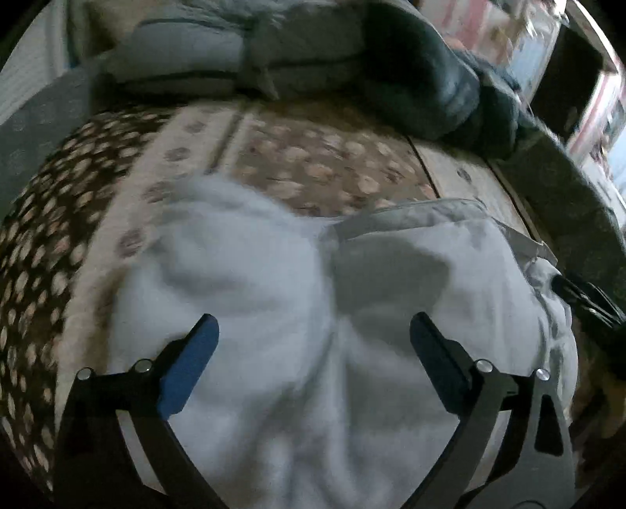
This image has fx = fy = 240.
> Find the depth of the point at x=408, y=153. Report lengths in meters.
0.49
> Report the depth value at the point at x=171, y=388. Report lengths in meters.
0.06
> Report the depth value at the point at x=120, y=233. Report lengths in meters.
0.28
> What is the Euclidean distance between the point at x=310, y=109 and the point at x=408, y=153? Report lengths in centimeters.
27
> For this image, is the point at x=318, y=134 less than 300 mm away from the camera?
No.
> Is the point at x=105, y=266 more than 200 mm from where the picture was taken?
Yes.
